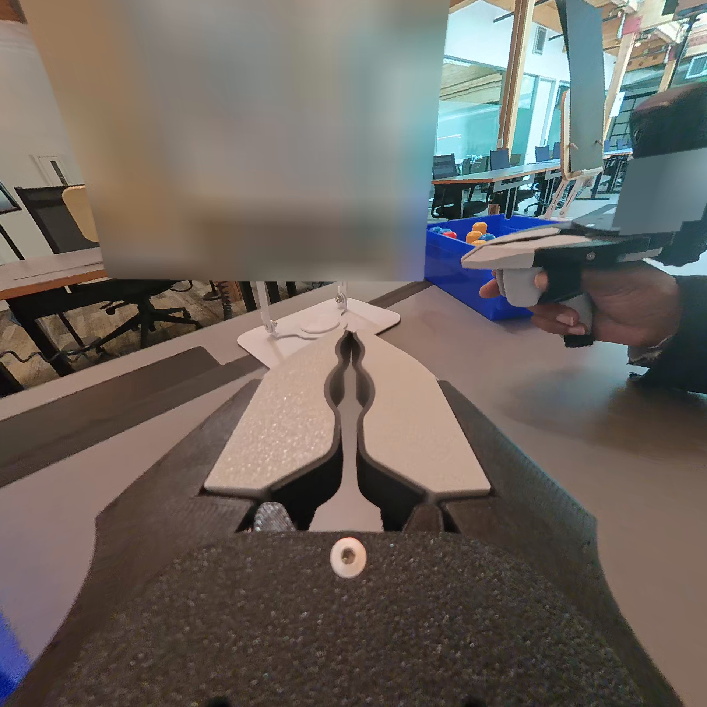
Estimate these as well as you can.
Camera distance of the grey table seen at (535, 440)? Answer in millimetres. 255 mm
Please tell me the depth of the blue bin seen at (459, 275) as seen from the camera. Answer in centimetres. 49.7 cm
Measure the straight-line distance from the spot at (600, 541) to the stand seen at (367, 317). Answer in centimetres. 37.4 cm
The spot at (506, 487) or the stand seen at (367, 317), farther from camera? the stand seen at (367, 317)
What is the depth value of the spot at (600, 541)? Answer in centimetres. 18.5 cm
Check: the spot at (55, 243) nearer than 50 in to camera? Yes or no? no
